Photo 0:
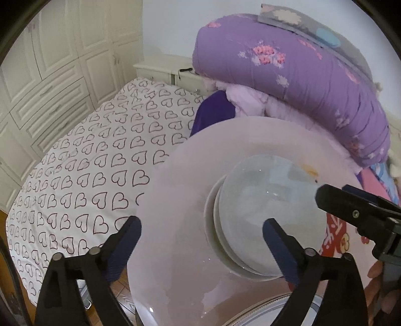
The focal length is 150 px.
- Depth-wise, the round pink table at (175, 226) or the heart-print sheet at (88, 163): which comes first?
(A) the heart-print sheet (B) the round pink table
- (B)
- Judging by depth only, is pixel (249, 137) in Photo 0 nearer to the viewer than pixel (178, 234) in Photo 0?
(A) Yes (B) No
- (B)
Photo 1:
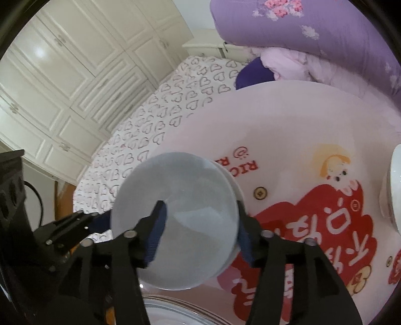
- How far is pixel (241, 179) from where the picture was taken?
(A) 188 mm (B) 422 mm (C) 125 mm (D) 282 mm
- (A)
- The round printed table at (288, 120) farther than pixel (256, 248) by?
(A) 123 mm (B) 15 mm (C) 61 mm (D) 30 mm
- (A)
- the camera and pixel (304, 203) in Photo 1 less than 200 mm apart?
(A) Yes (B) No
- (A)
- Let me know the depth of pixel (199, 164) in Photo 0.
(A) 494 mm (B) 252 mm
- (B)
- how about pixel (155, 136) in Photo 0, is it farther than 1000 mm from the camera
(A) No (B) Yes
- (A)
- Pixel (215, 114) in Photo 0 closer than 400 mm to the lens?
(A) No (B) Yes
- (A)
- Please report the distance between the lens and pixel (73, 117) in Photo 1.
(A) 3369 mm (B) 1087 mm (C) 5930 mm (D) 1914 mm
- (B)
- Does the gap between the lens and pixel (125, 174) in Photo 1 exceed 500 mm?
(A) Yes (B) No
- (A)
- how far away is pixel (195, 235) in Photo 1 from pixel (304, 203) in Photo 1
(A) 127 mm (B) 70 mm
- (A)
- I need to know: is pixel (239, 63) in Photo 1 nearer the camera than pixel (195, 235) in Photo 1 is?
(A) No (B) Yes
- (A)
